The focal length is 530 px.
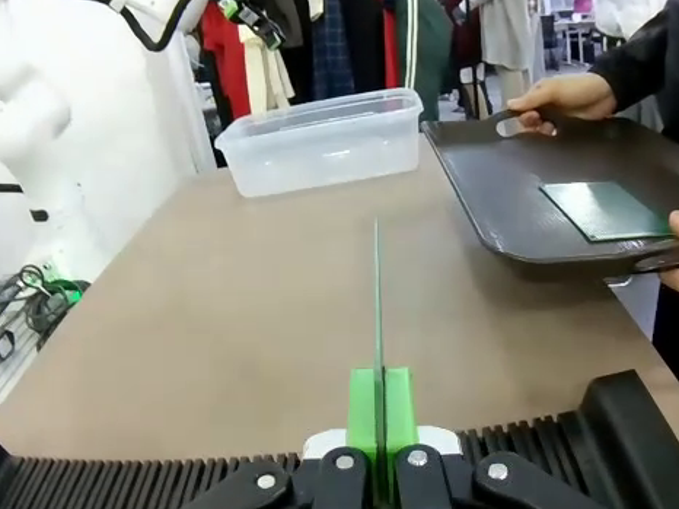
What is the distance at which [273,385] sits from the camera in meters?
0.391

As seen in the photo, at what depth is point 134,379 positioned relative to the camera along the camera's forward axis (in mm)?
430

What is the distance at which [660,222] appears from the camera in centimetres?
35.1

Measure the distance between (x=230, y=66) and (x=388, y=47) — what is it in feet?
2.235

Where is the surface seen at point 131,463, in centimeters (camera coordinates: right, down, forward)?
(-14.3, 14.1, 32.0)

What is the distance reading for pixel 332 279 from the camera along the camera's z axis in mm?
531

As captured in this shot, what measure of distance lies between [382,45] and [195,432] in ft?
5.634

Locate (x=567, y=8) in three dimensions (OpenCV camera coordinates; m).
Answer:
(3.344, -3.684, 6.724)

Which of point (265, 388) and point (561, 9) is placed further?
point (561, 9)

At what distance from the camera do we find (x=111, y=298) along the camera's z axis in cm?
59.6

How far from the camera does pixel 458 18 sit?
2.966m

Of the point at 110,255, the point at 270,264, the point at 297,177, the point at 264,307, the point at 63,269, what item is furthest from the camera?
the point at 110,255

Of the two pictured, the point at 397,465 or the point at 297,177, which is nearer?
the point at 397,465

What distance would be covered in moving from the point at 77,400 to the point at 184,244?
0.324m

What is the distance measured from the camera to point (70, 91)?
5.910 feet

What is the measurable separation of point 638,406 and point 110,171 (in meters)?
2.047

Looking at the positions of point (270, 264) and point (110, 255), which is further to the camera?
point (110, 255)

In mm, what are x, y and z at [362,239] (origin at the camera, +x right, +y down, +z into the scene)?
(26, -17, 608)

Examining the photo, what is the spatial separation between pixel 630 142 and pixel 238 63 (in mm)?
1771

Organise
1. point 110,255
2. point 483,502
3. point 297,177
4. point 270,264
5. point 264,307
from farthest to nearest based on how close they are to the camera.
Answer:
point 110,255
point 297,177
point 270,264
point 264,307
point 483,502

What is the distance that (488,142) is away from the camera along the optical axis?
0.615m

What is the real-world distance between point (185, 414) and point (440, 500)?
32.3cm

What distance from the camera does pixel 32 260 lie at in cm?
92.3
